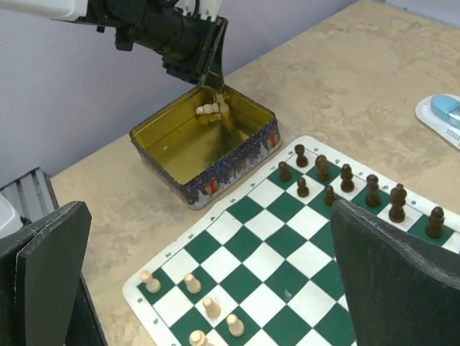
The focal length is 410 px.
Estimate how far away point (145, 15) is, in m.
0.46
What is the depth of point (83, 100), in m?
0.71
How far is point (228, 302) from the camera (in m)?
0.46
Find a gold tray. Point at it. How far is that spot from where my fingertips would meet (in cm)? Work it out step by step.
Where the fingertips would meet: pixel (208, 209), depth ≈ 15.0 cm
Gold tray: pixel (201, 151), depth ≈ 64.0 cm
Forward = object depth - fingertip depth = 64.0 - 15.0 = 49.0 cm
Right of the fingertips ≈ -1.7 cm
Down from the fingertips ≈ -4.0 cm
Straight-line distance = √(forward² + right² + down²) = √(49.0² + (-1.7)² + (-4.0)²) = 49.2 cm
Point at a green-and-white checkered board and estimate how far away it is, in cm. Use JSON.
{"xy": [256, 247], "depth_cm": 49.7}
